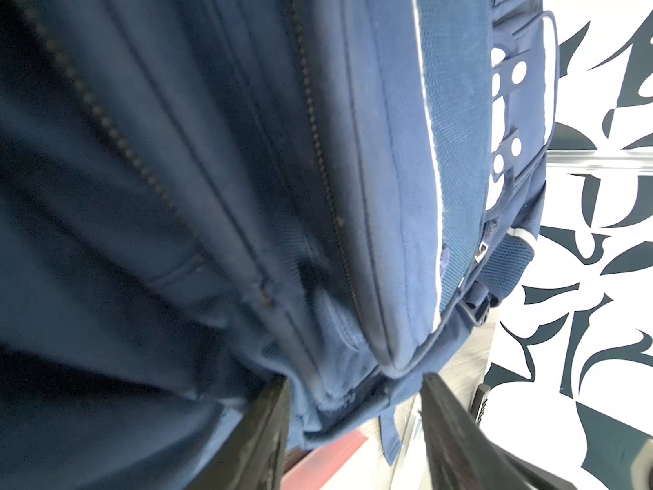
1. The spot at 490,261 and the spot at 390,105: which is further from the camera?
The spot at 490,261 is the farther one.
2. How far is the spot at 527,442 away from the spot at 449,104, in metres? Roughly is fine.
0.74 m
3. How much is the distance from the spot at 557,355 to the spot at 390,105, in metres? Roughly is fine.
About 0.73 m.
4. How far off is the spot at 527,442 from whoever took this picture, in metres? Roughly is fine.
It's roughly 0.56 m from the lens.
5. So how far away from us is the spot at 557,355 in this picture, in metres? Roughly is fine.
Around 0.55 m.
6. What's the camera depth reading for the spot at 502,40, in metres? Roughly is fine.
0.18 m from the camera.
